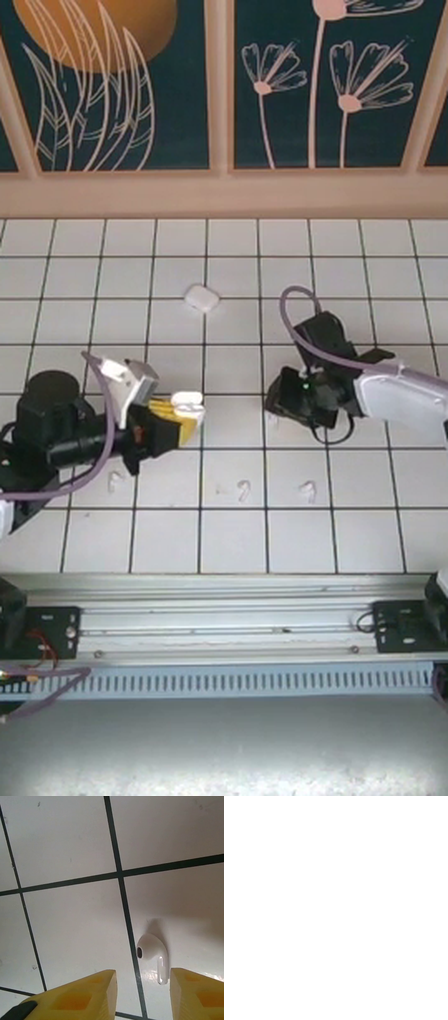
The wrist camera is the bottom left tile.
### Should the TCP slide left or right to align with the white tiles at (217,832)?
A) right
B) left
A

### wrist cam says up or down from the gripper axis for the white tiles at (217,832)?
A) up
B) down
A

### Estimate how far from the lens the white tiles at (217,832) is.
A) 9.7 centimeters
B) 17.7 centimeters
A

